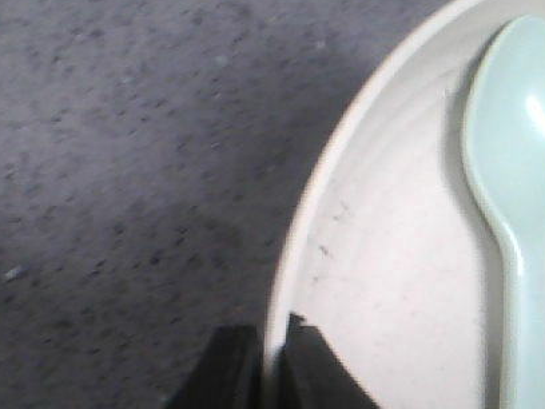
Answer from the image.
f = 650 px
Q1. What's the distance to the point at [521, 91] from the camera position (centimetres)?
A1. About 17.0 cm.

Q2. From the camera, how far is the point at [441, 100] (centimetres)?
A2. Its depth is about 16.6 cm.

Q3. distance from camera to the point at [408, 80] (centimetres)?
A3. The depth is 15.3 cm.

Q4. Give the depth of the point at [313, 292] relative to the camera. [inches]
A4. It's 5.5 in away.

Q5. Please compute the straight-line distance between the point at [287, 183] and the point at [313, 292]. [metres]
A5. Estimated: 0.113 m.

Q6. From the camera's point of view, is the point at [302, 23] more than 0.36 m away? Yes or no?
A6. No

